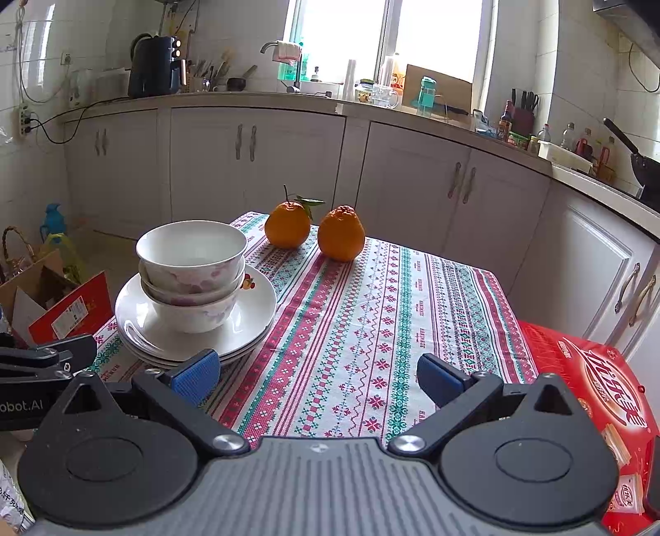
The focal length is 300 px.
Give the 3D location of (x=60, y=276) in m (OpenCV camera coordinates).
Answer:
(-0.820, -0.021, 0.715)

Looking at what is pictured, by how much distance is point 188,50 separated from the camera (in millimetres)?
1279

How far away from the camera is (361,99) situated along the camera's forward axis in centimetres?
127.2

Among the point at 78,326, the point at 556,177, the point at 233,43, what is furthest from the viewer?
the point at 233,43

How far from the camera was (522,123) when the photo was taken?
1.127 metres

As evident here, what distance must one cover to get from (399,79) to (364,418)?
1.538 metres

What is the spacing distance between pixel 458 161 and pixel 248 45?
124.9 centimetres

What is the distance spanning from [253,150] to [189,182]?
1.106 feet

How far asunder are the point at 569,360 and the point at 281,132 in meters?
1.122

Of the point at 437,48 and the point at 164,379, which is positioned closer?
the point at 164,379

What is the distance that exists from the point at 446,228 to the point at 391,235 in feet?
0.730

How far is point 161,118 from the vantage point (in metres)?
1.072

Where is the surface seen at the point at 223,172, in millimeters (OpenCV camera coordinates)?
(-397, -457, 1172)

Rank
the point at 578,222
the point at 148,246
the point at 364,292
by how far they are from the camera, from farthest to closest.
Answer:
the point at 578,222 > the point at 364,292 > the point at 148,246

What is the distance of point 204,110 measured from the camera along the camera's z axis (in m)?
1.038

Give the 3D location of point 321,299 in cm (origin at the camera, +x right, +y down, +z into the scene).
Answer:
(0.3, 2.3, 42.9)

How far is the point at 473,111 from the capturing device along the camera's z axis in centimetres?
123.1

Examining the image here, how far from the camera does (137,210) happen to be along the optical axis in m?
1.334

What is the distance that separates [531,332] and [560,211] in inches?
29.27

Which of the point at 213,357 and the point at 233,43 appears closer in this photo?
the point at 213,357

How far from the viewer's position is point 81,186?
1311 mm

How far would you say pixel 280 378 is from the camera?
0.301m

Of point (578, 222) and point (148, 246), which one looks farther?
point (578, 222)
